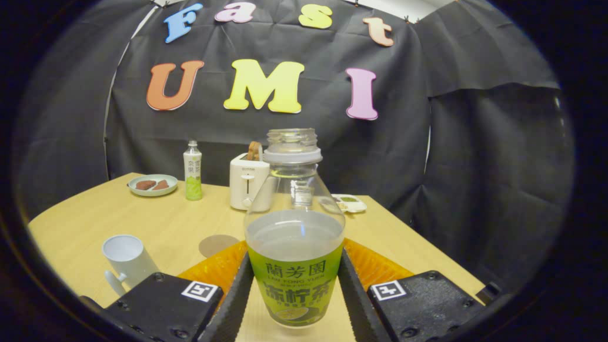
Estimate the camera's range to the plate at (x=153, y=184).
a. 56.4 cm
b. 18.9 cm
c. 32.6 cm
a. 56.4 cm
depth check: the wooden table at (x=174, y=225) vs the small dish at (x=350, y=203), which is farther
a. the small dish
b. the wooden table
a. the small dish
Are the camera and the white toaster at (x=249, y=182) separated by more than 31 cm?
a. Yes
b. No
a. Yes
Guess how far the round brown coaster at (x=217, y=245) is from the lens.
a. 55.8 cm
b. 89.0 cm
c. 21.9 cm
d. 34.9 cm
d. 34.9 cm
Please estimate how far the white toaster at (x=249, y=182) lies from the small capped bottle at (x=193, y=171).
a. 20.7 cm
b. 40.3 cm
a. 20.7 cm
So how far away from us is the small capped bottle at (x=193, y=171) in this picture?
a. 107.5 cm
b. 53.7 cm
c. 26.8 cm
b. 53.7 cm
